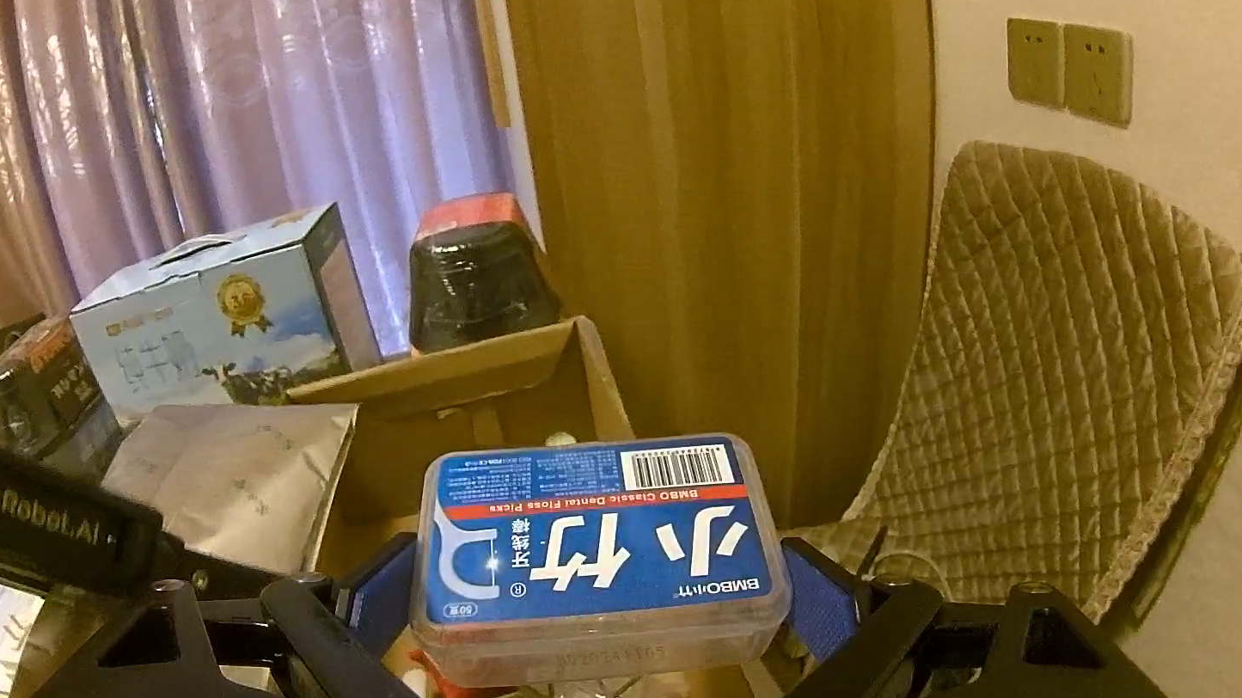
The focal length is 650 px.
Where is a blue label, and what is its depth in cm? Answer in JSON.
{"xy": [637, 524], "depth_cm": 12.9}
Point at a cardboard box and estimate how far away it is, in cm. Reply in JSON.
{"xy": [260, 311], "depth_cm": 49.4}
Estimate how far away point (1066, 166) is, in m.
0.452
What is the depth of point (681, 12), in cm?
58.3
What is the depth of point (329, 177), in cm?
134.3
